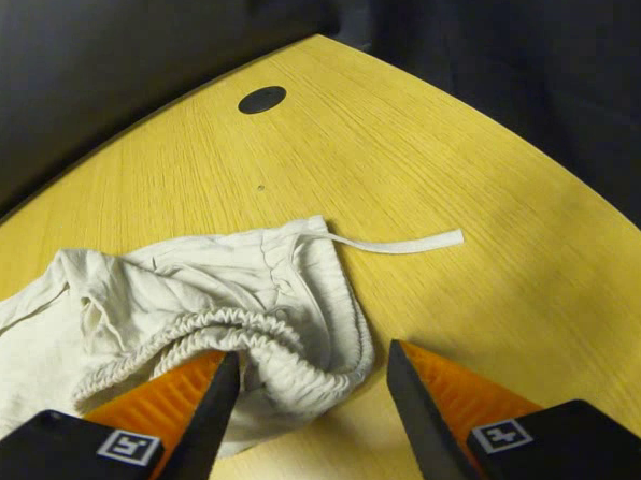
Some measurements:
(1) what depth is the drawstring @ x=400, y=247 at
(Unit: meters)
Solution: Approx. 0.193 meters
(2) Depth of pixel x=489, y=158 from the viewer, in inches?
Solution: Approx. 8.5 inches
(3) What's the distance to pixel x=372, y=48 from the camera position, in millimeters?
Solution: Approx. 432 millimeters
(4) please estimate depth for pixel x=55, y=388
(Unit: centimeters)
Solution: Approx. 17.2 centimeters
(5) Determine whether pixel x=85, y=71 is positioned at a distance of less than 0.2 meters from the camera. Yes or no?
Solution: No
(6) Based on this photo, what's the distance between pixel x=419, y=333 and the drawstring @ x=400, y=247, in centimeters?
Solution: Approx. 5.7 centimeters
